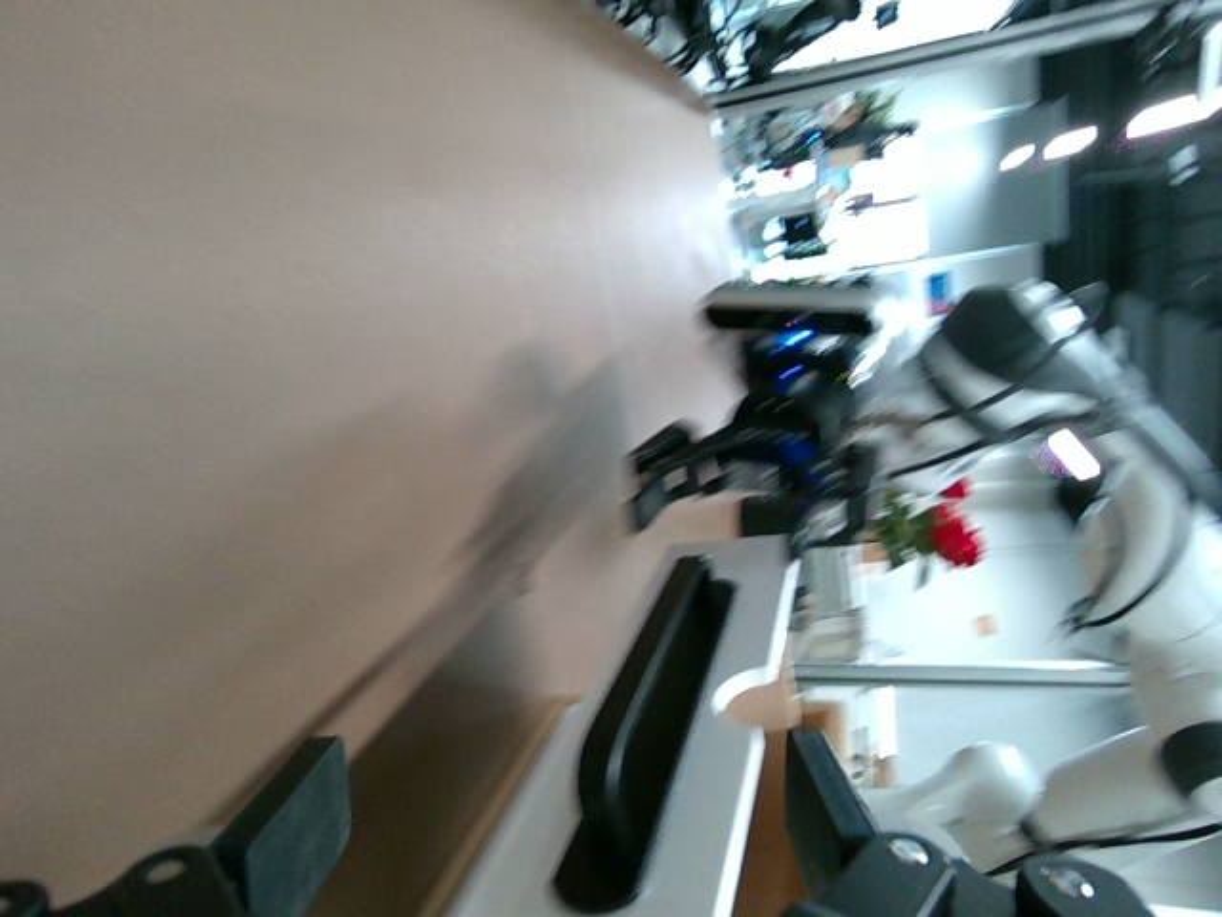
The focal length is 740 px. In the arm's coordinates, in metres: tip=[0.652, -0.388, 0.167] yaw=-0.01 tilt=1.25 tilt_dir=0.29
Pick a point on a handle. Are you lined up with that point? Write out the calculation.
Handle: at (652, 736)
Going straight down, the gripper lands at: (40, 720)
Gap right in the picture ≈ 0.147 m
Gap up in the picture ≈ -0.022 m
Picture right, in the arm's axes = (cos(yaw), sin(yaw)) = (cos(-0.01), sin(-0.01)) = (1.000, -0.010)
Picture up, in the arm's axes = (-sin(yaw), cos(yaw)) = (0.010, 1.000)
Move = gap right × picture right + gap up × picture up = 0.147 × (1.000, -0.010) + (-0.022) × (0.010, 1.000) = (0.147, -0.023) m
New position = tip + move = (0.652, -0.388) + (0.147, -0.023) = (0.799, -0.411) m
Length of the move = √(0.147² + (-0.023)²) = 0.149 m
Lined up (within 0.02 m)? 0.149 ≥ 0.02, so no
